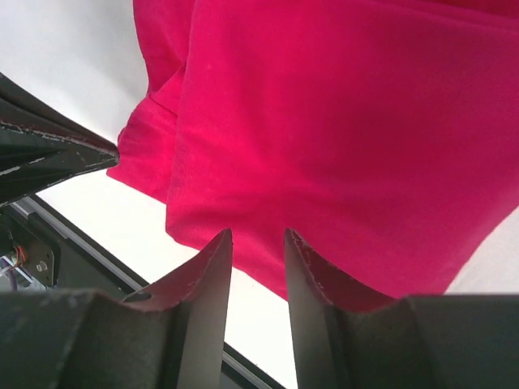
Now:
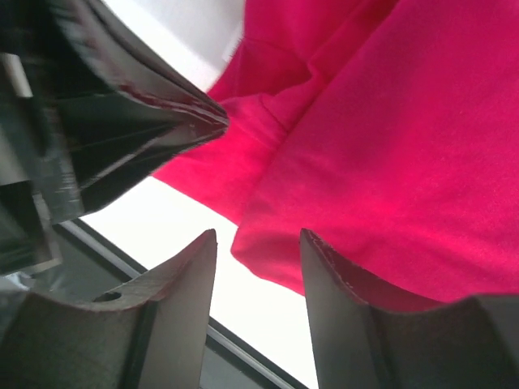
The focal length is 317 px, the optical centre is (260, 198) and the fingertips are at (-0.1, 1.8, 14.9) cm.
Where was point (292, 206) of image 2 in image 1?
[193, 176]
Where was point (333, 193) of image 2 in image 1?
[220, 160]
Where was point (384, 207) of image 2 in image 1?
[263, 167]
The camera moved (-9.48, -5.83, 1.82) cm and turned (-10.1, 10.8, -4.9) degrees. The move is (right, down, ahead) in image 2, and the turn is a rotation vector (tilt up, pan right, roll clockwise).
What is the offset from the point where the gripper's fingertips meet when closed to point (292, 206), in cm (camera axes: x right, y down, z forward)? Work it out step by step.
In image 1: (193, 176)
Lens distortion: small
Corrected for the turn = (193, 176) rotated by (10.1, -10.8, 4.9) degrees = (129, 106)
Disparity in x = 129 - 292 = -163 px
Pixels from centre = 129 - 260 = -131 px
Depth = (focal length × move right - pixels from centre × move ahead) / disparity = (317 × (-9.48) - (-131) × 1.82) / (-163) = (-3005.16 - (-238.42)) / (-163) = -2766.74 / (-163) = 17.0 cm
Right of the camera = (x - centre x) × depth / focal length = (292 - 260) × 17.0 / 317 = 1.7 cm
Down from the camera = (y - centre y) × depth / focal length = (206 - 198) × 17.0 / 317 = 0.4 cm
Offset = (right, down, depth) - fingertips = (1.7, 0.4, 17.0) - (-0.1, 1.8, 14.9) = (1.8, -1.4, 2.1) cm
Between the fingers? no
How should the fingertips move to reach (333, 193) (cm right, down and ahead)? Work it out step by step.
In image 1: (220, 160)
Lens distortion: small
Corrected for the turn = (220, 160) rotated by (10.1, -10.8, 4.9) degrees = (160, 92)
Disparity in x = 160 - 333 = -173 px
Pixels from centre = 160 - 260 = -100 px
Depth = (focal length × move right - pixels from centre × move ahead) / disparity = (317 × (-9.48) - (-100) × 1.82) / (-173) = (-3005.16 - (-182)) / (-173) = -2823.16 / (-173) = 16.3 cm
Right of the camera = (x - centre x) × depth / focal length = (333 - 260) × 16.3 / 317 = 3.8 cm
Down from the camera = (y - centre y) × depth / focal length = (193 - 198) × 16.3 / 317 = -0.3 cm
Offset = (right, down, depth) - fingertips = (3.8, -0.3, 16.3) - (-0.1, 1.8, 14.9) = (3.9, -2.1, 1.4) cm
Between the fingers? no
